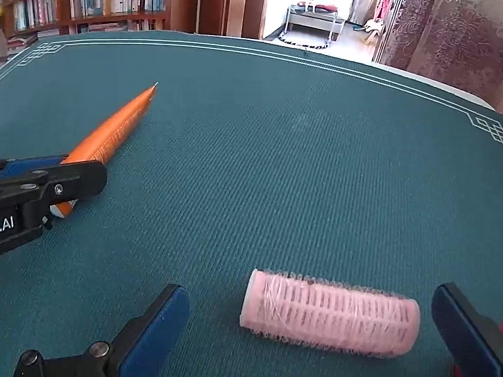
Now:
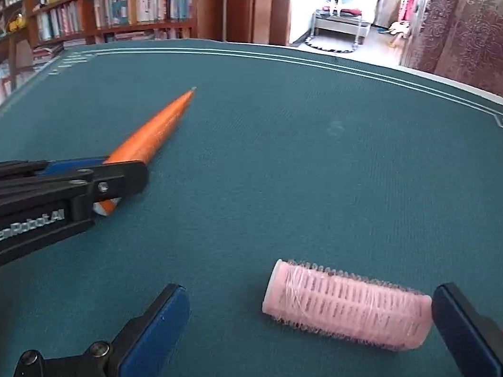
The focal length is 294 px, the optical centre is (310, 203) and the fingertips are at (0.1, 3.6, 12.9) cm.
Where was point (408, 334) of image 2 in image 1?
[395, 340]
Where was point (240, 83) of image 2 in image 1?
[209, 77]
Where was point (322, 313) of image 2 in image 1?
[304, 324]
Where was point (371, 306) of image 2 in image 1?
[355, 315]
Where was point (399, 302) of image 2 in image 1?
[384, 309]
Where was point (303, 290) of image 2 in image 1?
[283, 301]
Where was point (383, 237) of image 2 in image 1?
[360, 239]
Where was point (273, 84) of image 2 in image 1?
[242, 78]
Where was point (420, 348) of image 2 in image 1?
[408, 354]
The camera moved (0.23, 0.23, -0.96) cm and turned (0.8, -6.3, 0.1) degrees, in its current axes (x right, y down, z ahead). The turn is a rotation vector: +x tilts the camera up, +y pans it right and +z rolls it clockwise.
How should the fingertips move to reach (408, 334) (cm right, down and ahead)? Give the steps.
Match in image 1: (395, 340)
Lens distortion: too large to triangulate
Estimated depth ≈ 11.1 cm
Right of the camera ≈ 4.2 cm
Down from the camera ≈ 5.6 cm
From the fingertips = (right, down, depth) − fingertips = (4.2, 5.6, 11.1) − (0.1, 3.6, 12.9) = (4.1, 2.0, -1.8) cm
Is that point where the fingertips would close? maybe
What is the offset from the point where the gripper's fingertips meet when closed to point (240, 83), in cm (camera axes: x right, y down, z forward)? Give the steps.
Match in image 1: (209, 77)
Lens distortion: too large to triangulate
Estimated depth ≈ 26.0 cm
Right of the camera ≈ -6.7 cm
Down from the camera ≈ -11.5 cm
From the fingertips = (right, down, depth) − fingertips = (-6.7, -11.5, 26.0) − (0.1, 3.6, 12.9) = (-6.8, -15.1, 13.1) cm
Is that point where the fingertips would close? no
